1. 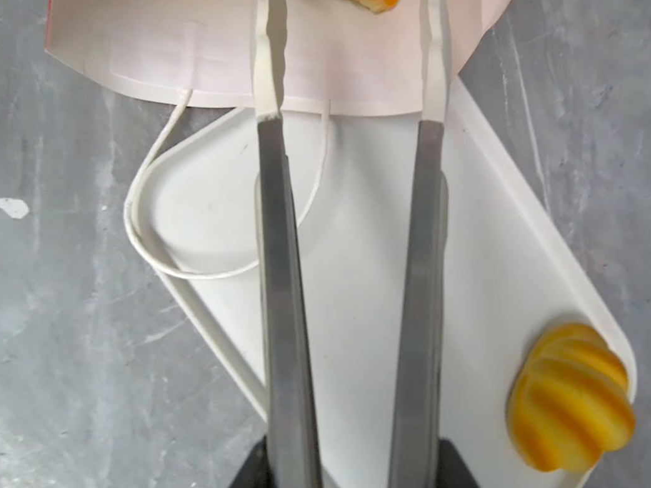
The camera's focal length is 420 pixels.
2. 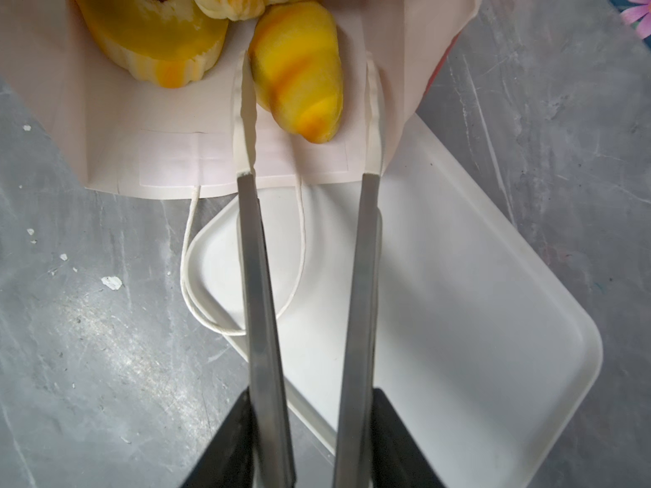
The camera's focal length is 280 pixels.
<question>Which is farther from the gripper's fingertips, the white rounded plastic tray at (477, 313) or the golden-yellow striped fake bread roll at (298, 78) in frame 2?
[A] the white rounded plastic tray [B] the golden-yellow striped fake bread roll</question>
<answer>A</answer>
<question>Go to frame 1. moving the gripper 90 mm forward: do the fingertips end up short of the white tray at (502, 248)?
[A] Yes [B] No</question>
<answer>A</answer>
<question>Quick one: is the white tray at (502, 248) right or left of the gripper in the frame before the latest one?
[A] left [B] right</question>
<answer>B</answer>
